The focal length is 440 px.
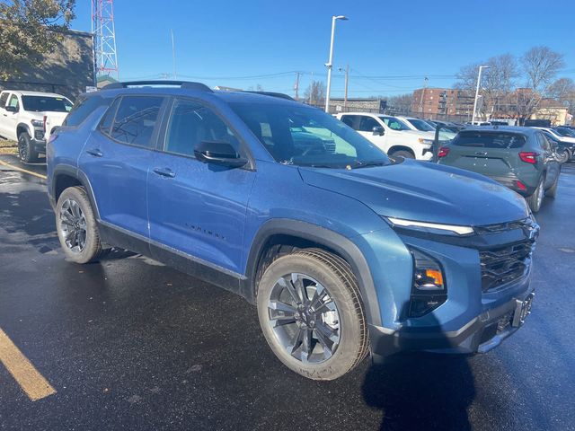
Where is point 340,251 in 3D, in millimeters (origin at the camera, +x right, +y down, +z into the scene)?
(308, 210, 2562)

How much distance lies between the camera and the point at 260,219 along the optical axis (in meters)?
2.93

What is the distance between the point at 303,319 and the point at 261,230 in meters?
0.64

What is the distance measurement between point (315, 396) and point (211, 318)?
50.7 inches

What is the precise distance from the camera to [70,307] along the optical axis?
3.76 m

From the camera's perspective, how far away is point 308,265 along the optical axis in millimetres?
2725

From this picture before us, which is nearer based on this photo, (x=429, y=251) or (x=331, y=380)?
(x=429, y=251)

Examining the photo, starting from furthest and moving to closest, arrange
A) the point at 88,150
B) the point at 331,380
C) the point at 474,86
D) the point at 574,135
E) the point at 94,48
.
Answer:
the point at 474,86 → the point at 574,135 → the point at 94,48 → the point at 88,150 → the point at 331,380

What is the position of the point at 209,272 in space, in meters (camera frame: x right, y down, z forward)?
(-0.59, 0.43, 3.35)

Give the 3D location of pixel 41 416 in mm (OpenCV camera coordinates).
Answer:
(-1340, 1095, 2426)

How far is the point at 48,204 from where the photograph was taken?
24.0 feet

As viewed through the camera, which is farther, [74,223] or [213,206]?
[74,223]

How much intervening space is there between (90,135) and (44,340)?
2065 mm

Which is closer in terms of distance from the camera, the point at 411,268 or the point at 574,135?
the point at 411,268

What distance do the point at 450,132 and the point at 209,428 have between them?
1545 centimetres

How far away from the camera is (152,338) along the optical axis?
333cm

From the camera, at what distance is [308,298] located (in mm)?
2891

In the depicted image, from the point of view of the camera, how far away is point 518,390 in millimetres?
2893

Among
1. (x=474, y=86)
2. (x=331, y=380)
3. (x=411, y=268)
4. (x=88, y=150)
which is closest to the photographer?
(x=411, y=268)

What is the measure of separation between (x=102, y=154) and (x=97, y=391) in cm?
226

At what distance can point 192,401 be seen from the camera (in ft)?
8.57

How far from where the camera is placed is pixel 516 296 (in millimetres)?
2748

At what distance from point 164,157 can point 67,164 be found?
1.53m
